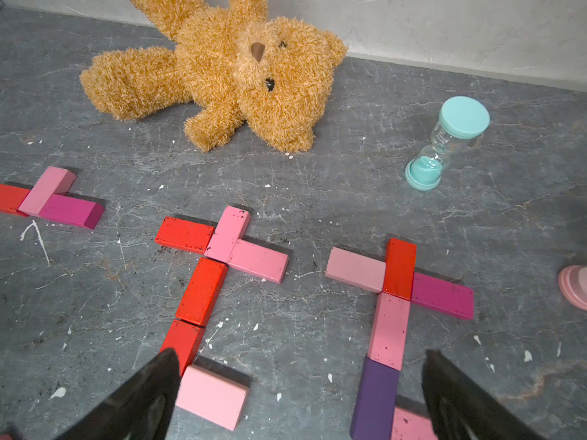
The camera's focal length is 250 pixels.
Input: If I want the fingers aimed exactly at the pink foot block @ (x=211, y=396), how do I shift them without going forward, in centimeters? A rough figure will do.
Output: 8 to the left, 14 down
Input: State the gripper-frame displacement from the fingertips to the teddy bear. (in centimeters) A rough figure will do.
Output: 6 to the left, 11 up, 24 forward
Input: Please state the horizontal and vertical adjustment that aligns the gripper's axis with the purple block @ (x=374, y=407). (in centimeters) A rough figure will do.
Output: 6 to the right, 14 down
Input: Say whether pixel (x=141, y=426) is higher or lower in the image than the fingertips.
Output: lower
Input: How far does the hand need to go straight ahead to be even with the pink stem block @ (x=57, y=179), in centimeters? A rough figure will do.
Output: 23
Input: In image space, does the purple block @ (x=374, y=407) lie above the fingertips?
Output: no
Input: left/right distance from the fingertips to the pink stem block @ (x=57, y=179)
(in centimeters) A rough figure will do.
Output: 31 to the left
